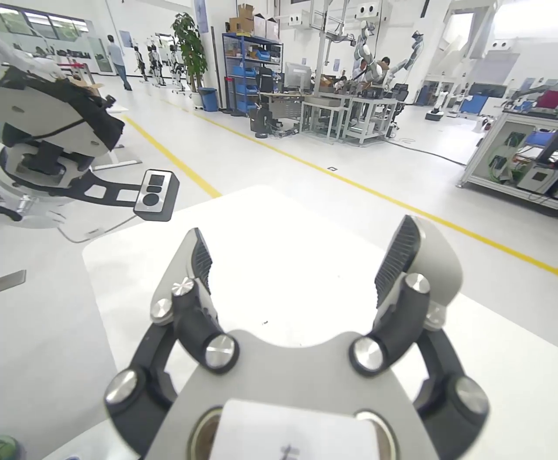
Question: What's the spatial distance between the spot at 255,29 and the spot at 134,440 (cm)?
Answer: 579.3

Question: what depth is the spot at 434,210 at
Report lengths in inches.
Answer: 83.5

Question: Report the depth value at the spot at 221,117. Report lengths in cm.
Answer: 478.2

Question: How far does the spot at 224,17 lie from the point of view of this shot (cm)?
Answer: 413.0

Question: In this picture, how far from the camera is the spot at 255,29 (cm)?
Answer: 414.5

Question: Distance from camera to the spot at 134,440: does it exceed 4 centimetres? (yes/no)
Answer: yes

